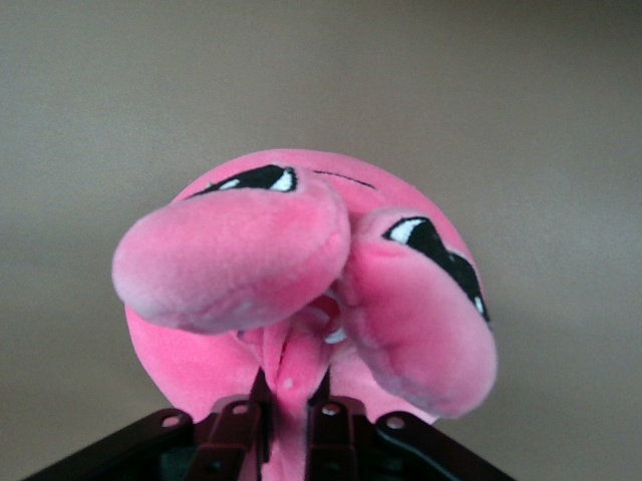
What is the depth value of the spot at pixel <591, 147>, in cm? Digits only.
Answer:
26.9
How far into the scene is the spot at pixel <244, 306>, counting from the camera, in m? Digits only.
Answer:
0.105
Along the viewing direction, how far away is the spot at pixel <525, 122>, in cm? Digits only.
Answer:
26.7
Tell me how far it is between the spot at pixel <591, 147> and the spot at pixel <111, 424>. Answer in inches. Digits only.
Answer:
15.0
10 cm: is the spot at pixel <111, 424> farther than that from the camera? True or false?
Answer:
True
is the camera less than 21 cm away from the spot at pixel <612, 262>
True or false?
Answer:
False
